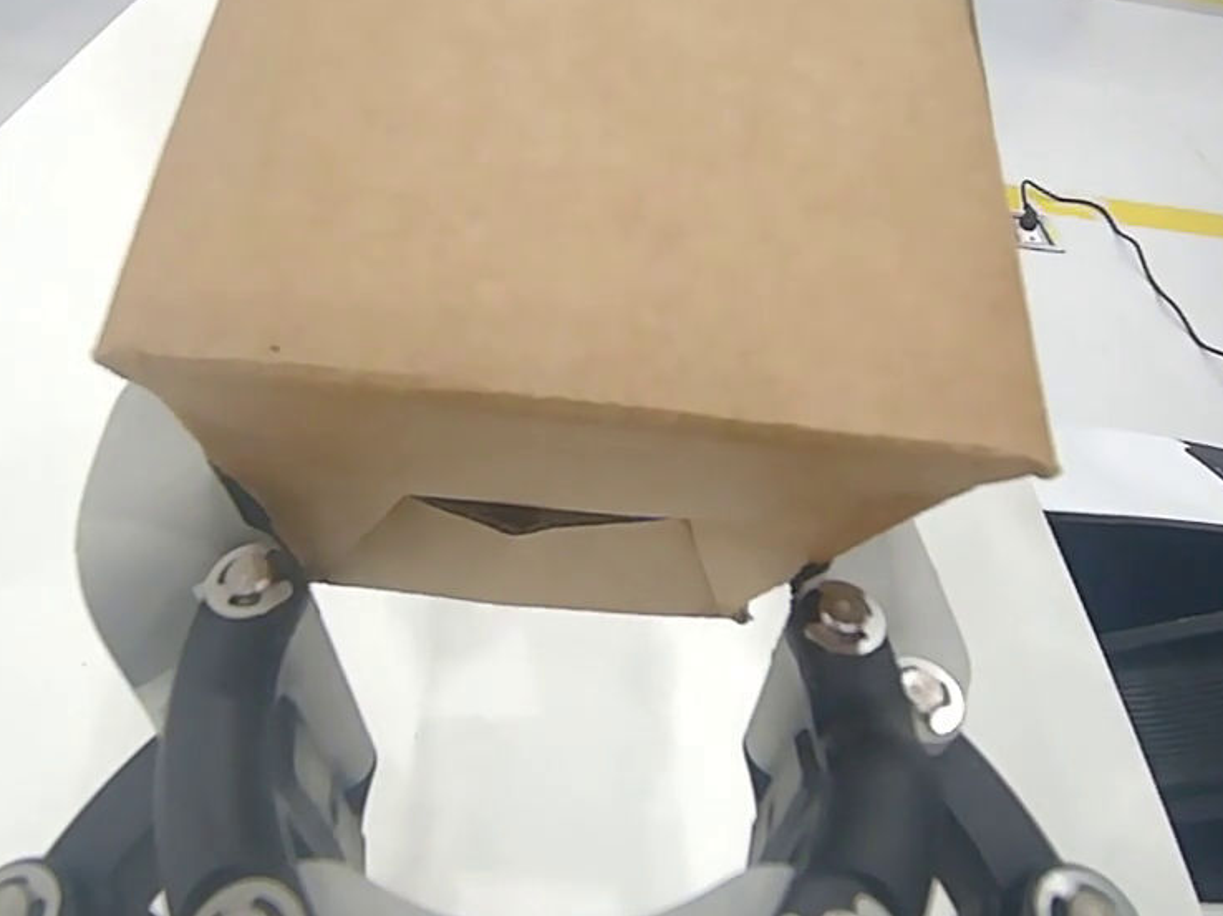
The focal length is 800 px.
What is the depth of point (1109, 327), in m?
1.442
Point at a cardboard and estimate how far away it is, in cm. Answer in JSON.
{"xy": [572, 245], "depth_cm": 6.9}
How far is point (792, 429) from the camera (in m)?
0.066
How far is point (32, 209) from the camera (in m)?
0.434
